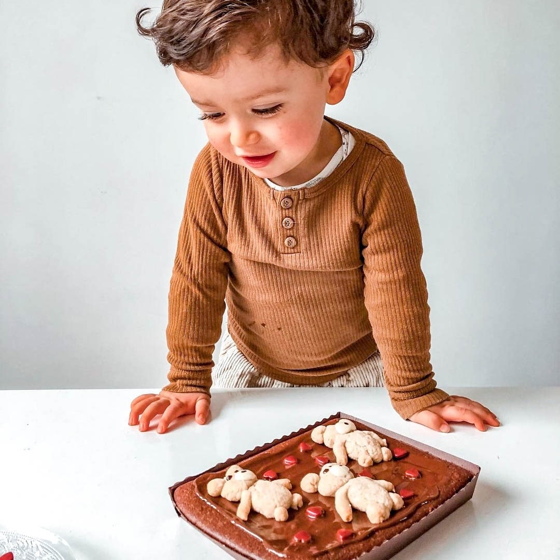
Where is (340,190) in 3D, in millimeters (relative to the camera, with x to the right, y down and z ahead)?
(80, -119, 856)

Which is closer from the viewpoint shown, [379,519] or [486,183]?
[379,519]

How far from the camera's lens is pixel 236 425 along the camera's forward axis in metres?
0.80

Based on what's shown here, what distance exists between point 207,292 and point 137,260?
0.53m

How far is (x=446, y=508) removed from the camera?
58cm

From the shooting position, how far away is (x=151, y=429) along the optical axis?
0.80 metres

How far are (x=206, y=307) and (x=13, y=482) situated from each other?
1.15 ft

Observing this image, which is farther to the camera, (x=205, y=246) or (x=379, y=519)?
(x=205, y=246)

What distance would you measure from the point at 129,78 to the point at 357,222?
2.20 feet

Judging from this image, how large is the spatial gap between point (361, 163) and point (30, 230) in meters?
0.83

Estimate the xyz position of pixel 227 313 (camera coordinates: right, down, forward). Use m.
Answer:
(-0.09, 0.06, 1.14)

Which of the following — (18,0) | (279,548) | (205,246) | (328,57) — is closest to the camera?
(279,548)

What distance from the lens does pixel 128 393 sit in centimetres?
89

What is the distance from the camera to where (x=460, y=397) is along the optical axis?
2.72 feet

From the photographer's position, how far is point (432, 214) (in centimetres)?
132

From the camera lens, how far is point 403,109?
4.12 feet

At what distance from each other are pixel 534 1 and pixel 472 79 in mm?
168

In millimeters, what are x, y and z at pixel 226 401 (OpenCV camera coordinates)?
(-73, 165, 874)

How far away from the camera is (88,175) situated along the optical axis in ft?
4.41

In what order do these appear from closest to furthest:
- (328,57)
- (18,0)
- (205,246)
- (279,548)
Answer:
(279,548) < (328,57) < (205,246) < (18,0)

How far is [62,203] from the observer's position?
1364mm

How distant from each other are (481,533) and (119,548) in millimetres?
325

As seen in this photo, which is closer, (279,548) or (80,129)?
(279,548)
